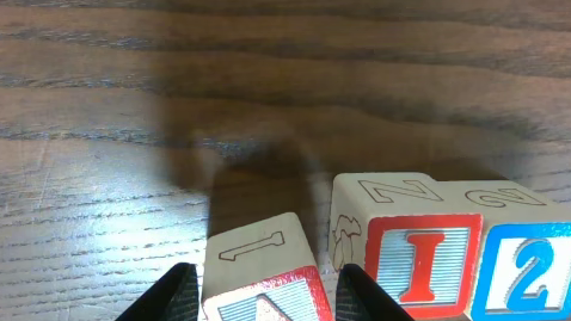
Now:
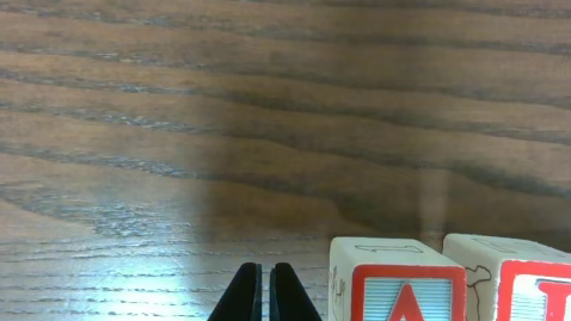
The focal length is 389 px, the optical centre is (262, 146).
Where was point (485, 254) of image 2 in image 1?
[359, 208]
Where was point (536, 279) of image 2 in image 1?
[406, 232]
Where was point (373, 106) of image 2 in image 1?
[249, 37]
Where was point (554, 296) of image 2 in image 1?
[423, 246]
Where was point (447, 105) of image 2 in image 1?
[338, 29]
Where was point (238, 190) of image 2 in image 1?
[103, 146]
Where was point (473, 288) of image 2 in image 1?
[349, 238]
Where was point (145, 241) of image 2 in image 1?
[9, 209]
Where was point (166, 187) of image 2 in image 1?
[19, 151]
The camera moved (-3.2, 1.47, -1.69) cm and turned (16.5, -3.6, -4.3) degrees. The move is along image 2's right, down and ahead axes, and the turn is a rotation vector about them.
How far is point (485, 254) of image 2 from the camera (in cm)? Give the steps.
Match in image 1: (359, 208)
Lens distortion: small
With the camera's turn undone = (359, 208) rotated by (-16.5, 3.6, 4.3) degrees = (386, 344)
Shift in x = 386 - 485 = -99 px
Pixels from centre = 386 - 262 = 124 px
Depth = (focal length * move right - pixels from centre * move ahead) / shift = (389 * (-3.2) - 124 * (-1.69)) / (-99) = (-1244.8 - (-209.56)) / (-99) = -1035.24 / (-99) = 10.5 cm
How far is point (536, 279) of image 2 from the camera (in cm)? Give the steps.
Match in image 1: (406, 232)
Lens distortion: small
With the camera's turn undone = (406, 232) rotated by (-16.5, 3.6, 4.3) degrees = (442, 380)
Shift in y = 380 - 279 = 101 px
Pixels from centre = 380 - 146 = 234 px
Depth = (focal length * move down - pixels from centre * move ahead) / shift = (389 * 1.47 - 234 * (-1.69)) / 101 = (571.83 - (-395.46)) / 101 = 967.29 / 101 = 9.6 cm
